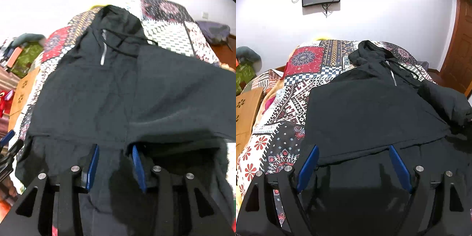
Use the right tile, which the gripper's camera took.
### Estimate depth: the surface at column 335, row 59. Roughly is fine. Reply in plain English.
About 457 mm from the camera.

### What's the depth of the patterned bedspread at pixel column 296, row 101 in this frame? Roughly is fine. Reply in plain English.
326 mm, roughly.

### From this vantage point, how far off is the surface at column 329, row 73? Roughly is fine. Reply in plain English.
Approximately 396 mm.

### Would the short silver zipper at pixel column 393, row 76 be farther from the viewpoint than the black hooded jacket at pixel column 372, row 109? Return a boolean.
true

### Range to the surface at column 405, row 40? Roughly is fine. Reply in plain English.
Around 1170 mm.

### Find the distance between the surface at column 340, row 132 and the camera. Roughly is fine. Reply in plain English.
The camera is 214 mm from the surface at column 340, row 132.

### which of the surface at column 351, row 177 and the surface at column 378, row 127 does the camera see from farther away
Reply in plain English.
The surface at column 378, row 127, I'd say.

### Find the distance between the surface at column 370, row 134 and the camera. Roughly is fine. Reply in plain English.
I'd say 215 mm.

